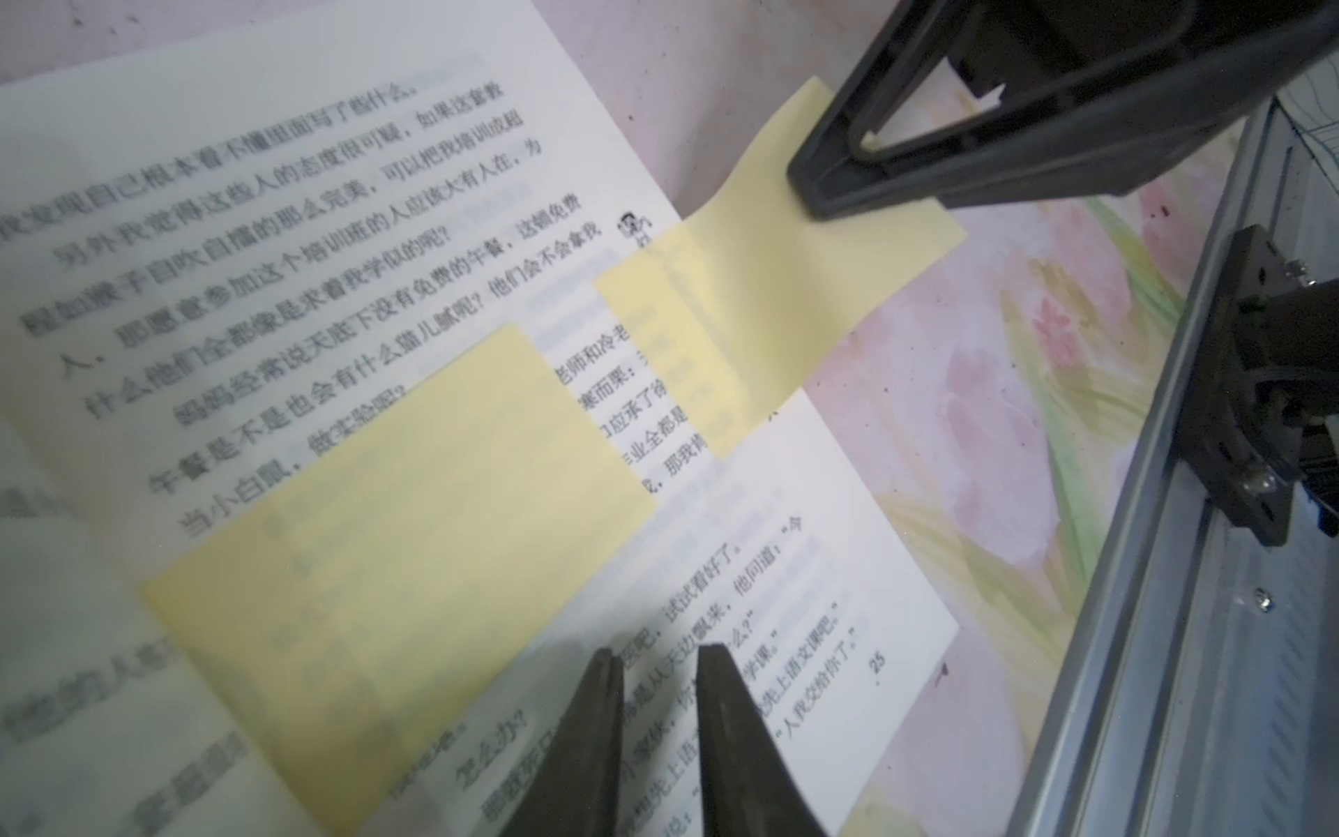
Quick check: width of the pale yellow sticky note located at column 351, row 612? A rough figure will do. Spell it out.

Fifty-three millimetres.

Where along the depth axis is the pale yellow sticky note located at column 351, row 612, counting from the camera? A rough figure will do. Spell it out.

Eighty-eight millimetres.

